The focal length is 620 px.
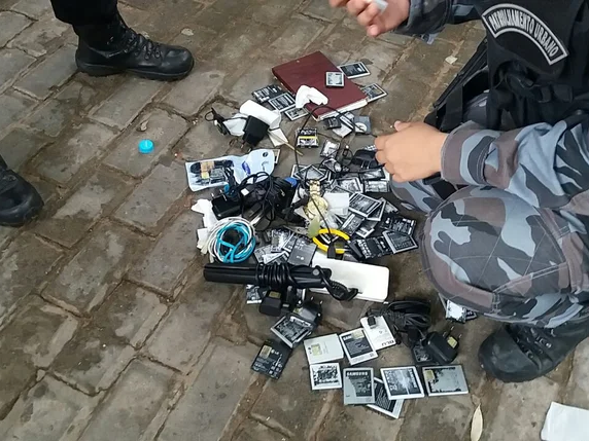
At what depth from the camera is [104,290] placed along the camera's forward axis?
1736mm

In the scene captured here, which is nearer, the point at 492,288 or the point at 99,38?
the point at 492,288

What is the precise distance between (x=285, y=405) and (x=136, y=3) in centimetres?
188

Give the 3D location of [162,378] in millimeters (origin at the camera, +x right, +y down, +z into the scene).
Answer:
(-335, 401, 1574)

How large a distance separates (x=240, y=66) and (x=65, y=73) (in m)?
0.65

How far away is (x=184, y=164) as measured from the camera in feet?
6.70

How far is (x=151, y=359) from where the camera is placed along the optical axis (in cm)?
161

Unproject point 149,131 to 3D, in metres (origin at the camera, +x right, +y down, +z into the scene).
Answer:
(-0.50, -0.31, 2.14)

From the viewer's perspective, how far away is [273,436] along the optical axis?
1.48 metres

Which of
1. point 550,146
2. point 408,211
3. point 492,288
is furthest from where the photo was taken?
point 408,211

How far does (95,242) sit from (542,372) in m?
1.28

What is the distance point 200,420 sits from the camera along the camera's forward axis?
1.50m

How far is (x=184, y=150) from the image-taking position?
6.84ft

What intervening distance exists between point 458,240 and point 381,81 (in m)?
1.12

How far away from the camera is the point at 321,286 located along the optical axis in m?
1.66

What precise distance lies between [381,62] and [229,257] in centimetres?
109

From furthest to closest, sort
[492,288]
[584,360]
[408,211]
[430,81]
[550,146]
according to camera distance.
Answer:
1. [430,81]
2. [408,211]
3. [584,360]
4. [492,288]
5. [550,146]

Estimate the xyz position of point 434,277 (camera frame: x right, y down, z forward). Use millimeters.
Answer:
(321, 130, 1432)

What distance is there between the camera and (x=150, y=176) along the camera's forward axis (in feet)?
6.59

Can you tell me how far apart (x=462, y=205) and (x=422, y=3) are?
466 mm

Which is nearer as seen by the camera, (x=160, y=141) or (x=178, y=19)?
(x=160, y=141)

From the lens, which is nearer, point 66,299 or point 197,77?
point 66,299

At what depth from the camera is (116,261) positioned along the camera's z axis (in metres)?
1.79
